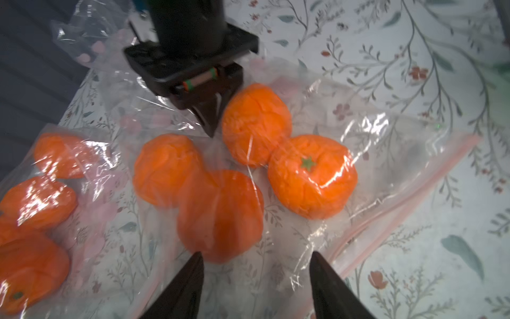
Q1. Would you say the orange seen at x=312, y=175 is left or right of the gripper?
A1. right

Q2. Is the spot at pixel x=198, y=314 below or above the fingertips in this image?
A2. below

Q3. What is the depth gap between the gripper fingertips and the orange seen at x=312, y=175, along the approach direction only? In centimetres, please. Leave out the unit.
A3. 4.5

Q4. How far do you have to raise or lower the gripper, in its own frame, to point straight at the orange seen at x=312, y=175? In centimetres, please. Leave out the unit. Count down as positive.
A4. -2.2

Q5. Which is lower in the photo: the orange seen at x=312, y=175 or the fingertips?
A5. the fingertips

